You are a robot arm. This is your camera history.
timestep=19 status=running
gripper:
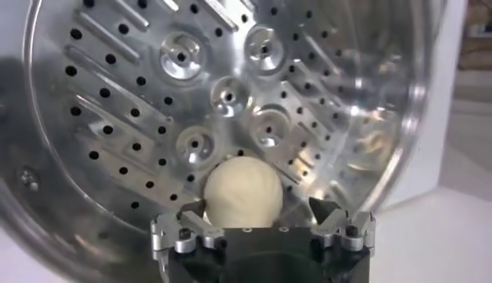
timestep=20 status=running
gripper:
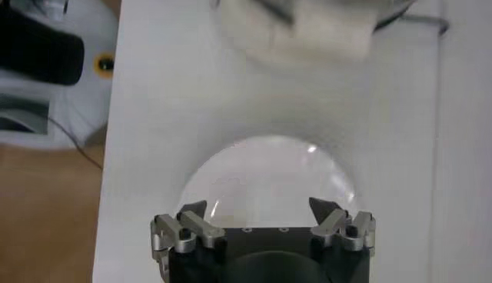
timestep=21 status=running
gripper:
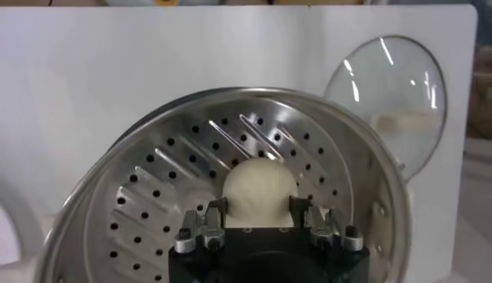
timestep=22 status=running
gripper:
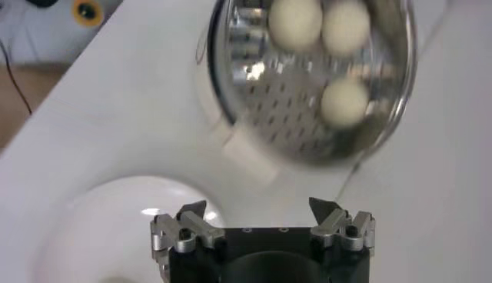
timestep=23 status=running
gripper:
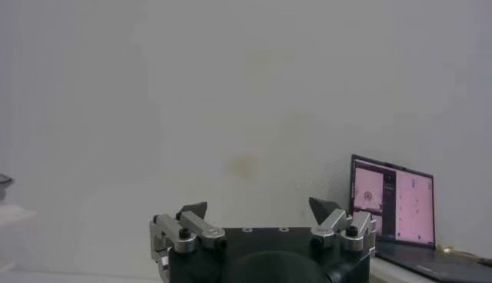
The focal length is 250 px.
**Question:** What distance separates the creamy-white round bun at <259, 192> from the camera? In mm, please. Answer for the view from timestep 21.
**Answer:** approximately 230 mm

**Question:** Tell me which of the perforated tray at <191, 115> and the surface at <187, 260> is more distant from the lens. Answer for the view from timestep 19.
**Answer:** the perforated tray at <191, 115>

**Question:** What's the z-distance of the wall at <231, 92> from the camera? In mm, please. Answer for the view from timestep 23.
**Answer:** approximately 740 mm

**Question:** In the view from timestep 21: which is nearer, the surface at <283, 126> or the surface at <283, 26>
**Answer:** the surface at <283, 126>

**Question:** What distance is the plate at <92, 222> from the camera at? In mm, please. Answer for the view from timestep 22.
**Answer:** approximately 413 mm

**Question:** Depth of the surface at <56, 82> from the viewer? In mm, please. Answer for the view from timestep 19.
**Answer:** approximately 174 mm

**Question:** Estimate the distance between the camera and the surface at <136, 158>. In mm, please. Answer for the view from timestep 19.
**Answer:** approximately 209 mm

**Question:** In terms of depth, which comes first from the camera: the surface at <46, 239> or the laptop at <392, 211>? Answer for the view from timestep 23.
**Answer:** the surface at <46, 239>

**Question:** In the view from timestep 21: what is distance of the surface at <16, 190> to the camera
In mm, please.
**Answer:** approximately 325 mm

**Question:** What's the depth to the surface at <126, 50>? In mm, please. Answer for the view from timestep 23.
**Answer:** approximately 674 mm

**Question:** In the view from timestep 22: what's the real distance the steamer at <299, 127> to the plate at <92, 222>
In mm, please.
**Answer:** approximately 369 mm

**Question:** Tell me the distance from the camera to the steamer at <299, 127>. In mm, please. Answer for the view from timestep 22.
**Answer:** approximately 386 mm

